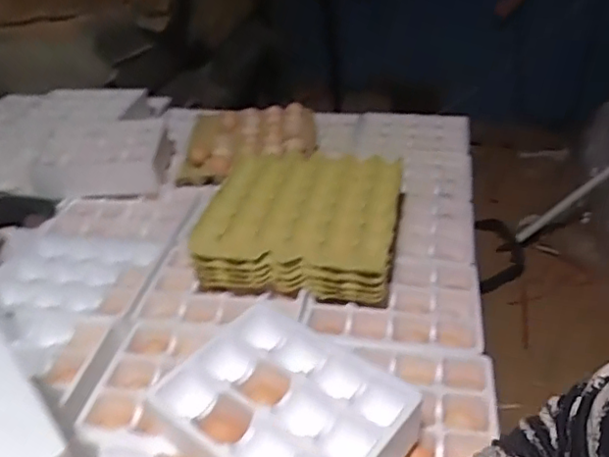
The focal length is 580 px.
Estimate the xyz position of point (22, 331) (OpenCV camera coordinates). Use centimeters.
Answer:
(-39.9, 14.6, 81.7)

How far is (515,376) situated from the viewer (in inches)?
76.22

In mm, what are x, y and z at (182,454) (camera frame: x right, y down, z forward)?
(-134, 250, 639)

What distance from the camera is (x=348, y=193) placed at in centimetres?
90.7

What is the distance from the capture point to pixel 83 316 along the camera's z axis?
32.75 inches

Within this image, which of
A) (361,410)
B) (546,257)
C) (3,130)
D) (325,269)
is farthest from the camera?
(546,257)

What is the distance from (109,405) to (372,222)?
423 mm

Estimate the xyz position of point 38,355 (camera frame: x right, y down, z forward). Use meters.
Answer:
(-0.348, 0.166, 0.756)

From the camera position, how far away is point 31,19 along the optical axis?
148.9 cm

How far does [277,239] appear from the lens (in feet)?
2.642

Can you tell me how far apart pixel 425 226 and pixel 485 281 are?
1168 millimetres

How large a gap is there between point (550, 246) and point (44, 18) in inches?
73.52

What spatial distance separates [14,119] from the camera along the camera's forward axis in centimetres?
135.5

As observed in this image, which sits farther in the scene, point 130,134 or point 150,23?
point 150,23

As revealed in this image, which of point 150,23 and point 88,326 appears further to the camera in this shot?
point 150,23

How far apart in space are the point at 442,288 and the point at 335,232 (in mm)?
180

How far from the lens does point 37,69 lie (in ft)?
4.905

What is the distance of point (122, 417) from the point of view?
70.9 centimetres

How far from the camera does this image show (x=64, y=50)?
142.9 cm

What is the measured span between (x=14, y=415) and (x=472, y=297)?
0.601 metres

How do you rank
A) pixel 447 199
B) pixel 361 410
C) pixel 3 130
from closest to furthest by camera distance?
1. pixel 361 410
2. pixel 447 199
3. pixel 3 130

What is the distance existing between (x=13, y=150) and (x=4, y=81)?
43.8cm
